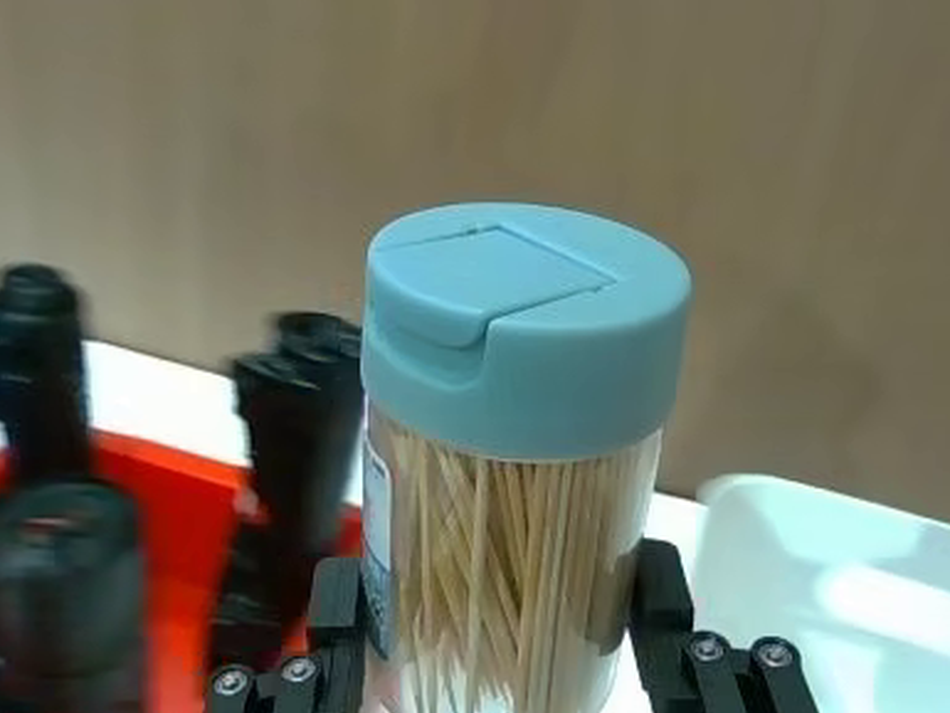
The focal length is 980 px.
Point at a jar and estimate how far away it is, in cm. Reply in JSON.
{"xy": [524, 329], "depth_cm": 11.5}
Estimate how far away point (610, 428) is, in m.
0.121
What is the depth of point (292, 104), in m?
0.533
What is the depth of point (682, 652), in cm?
13.8
